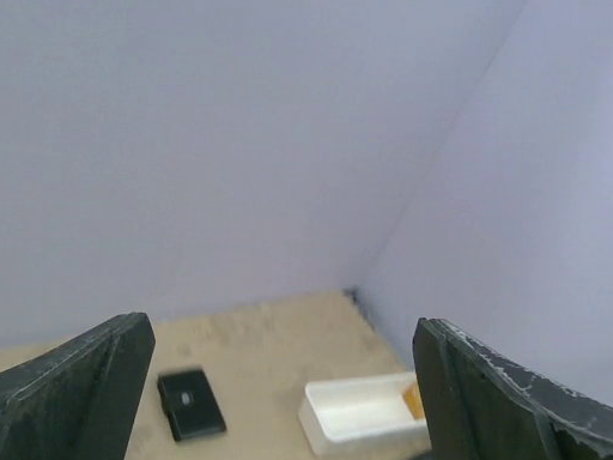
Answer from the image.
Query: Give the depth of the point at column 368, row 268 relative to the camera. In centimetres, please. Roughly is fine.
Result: 113
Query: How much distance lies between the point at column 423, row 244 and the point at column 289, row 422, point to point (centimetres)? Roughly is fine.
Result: 44
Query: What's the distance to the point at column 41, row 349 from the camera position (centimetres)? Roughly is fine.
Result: 73
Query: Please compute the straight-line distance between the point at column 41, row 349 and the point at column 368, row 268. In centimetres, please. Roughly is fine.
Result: 66
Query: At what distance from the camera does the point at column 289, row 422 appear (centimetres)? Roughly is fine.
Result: 79
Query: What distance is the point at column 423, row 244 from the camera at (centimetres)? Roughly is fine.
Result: 102
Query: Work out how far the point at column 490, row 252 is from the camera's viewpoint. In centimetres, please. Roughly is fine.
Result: 91
